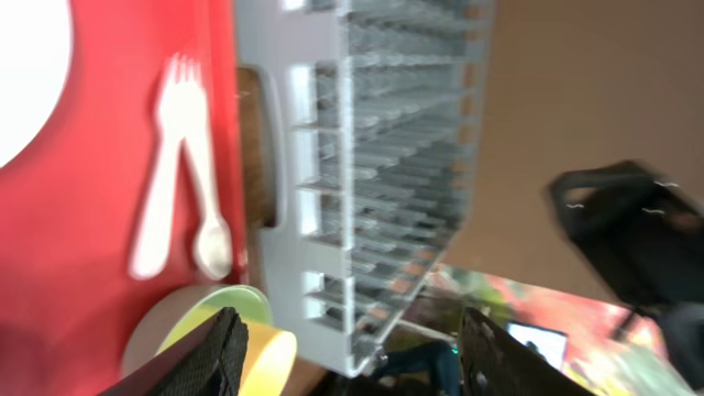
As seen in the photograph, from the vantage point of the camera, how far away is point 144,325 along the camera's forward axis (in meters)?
0.250

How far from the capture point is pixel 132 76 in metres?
0.225

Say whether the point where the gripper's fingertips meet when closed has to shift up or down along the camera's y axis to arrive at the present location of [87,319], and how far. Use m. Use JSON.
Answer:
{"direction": "down", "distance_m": 0.043}

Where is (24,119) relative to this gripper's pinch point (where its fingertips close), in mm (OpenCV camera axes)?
(-162, -73, 79)

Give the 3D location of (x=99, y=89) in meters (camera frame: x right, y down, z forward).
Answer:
(-0.152, -0.065, 0.210)

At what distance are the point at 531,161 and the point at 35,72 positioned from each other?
2.649 feet

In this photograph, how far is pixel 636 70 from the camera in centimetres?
64.9

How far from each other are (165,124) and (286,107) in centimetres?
9.0

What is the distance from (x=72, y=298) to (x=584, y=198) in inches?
13.27

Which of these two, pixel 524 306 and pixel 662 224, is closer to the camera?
pixel 662 224

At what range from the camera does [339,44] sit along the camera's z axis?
9.86 inches

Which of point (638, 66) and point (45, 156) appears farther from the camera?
point (638, 66)

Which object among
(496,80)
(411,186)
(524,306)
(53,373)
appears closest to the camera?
(53,373)

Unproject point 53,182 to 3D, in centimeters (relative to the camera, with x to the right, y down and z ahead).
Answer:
(-16.9, -1.0, 19.9)

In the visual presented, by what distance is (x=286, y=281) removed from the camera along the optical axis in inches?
14.36

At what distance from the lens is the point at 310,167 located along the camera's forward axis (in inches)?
12.17

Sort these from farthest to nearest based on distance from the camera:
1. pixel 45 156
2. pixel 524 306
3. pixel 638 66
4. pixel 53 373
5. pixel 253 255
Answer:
pixel 524 306, pixel 638 66, pixel 253 255, pixel 53 373, pixel 45 156

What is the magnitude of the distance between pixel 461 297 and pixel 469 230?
1625 millimetres

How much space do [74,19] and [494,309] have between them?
7.904ft

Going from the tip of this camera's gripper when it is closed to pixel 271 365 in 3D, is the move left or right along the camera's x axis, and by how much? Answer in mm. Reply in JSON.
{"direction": "left", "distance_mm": 51}

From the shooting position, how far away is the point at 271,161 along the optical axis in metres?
0.322

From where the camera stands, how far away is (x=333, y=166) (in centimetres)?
29.9

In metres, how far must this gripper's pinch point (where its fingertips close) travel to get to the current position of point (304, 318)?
0.296

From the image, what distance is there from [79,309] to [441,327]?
2515 mm

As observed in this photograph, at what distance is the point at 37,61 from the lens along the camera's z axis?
6.88 inches

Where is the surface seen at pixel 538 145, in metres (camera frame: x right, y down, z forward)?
(0.393, -0.115, 0.758)

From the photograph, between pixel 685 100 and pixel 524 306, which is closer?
pixel 685 100
